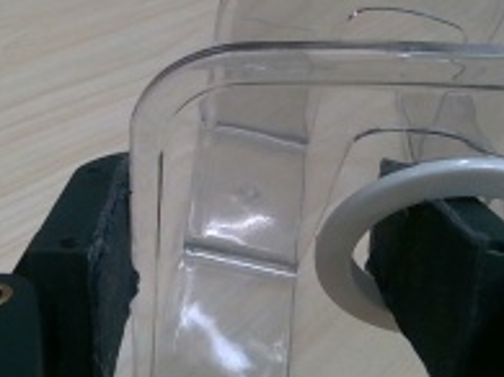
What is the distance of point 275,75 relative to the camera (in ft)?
0.265

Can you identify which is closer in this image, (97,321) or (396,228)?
(97,321)

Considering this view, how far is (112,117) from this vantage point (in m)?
0.278

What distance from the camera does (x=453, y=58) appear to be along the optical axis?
0.262 ft

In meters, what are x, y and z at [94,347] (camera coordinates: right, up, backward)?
(-0.021, -0.021, -0.073)

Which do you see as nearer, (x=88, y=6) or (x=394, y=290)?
(x=394, y=290)

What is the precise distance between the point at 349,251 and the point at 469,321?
22 millimetres

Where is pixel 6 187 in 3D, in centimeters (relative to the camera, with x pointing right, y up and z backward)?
(-10.7, 0.0, -23.5)

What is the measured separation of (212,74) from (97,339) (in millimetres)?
40

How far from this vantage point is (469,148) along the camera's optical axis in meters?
0.089

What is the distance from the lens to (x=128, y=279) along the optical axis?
0.297ft

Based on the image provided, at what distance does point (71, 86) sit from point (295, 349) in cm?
18.1

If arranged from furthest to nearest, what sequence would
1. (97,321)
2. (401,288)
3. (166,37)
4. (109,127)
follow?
(166,37) → (109,127) → (401,288) → (97,321)

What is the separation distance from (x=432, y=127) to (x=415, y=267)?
0.070 feet

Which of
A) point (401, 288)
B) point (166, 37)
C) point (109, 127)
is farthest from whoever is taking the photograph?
point (166, 37)

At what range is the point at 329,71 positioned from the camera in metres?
0.081

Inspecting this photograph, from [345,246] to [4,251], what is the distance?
0.542 ft

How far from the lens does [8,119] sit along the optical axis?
0.871ft

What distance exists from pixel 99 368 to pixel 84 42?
0.282 m

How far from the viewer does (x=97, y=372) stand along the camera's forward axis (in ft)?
0.245

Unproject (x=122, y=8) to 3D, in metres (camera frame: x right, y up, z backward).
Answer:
(-0.085, 0.118, -0.357)

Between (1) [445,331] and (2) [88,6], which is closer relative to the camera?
(1) [445,331]

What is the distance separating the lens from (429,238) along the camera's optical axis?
0.084 m
